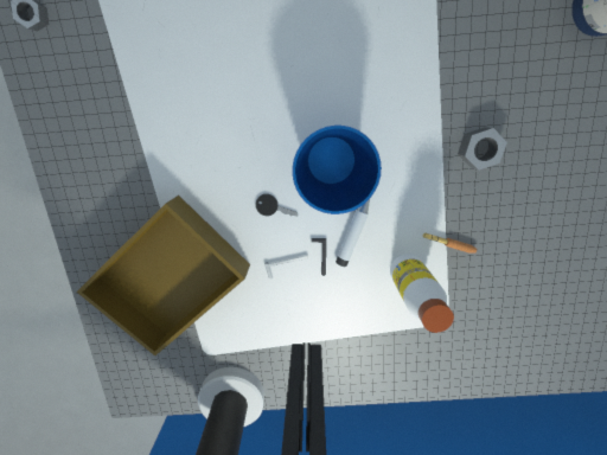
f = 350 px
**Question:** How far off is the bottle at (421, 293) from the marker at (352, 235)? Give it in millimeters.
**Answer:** Roughly 101 mm in a straight line.

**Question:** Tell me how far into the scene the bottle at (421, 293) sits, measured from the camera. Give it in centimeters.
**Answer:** 35.4 cm from the camera.

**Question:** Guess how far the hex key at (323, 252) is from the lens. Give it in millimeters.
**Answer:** The hex key at (323, 252) sits about 428 mm away.

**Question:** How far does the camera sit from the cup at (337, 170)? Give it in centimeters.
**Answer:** Looks like 39.8 cm.

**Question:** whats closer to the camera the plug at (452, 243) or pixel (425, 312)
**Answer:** Pixel (425, 312) is closer.

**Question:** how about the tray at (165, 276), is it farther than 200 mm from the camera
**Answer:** yes

